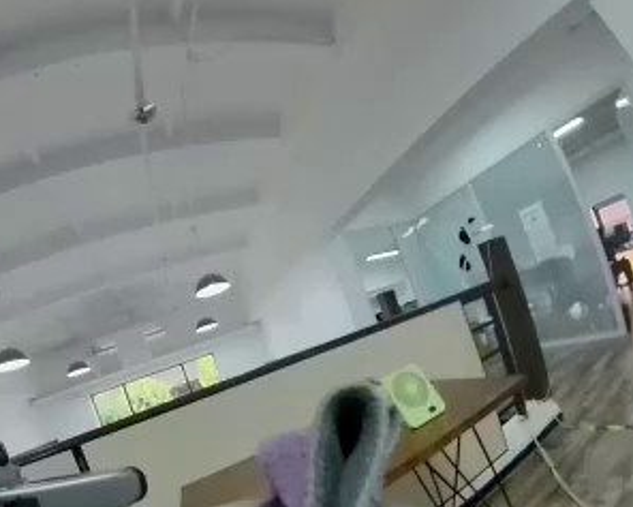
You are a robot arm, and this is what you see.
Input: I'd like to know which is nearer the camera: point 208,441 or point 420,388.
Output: point 420,388
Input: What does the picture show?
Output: A tilted view of an office-like room with a white ceiling, hanging lamps, glass partitions, and a wooden table holding a light green fan, with fuzzy grey and purple items in the foreground.
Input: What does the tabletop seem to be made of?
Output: Brown wood
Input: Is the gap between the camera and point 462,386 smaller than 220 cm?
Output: Yep
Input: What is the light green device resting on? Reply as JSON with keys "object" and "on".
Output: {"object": "light green device", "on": "wooden table"}
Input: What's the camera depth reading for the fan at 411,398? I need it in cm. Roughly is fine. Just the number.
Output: 77
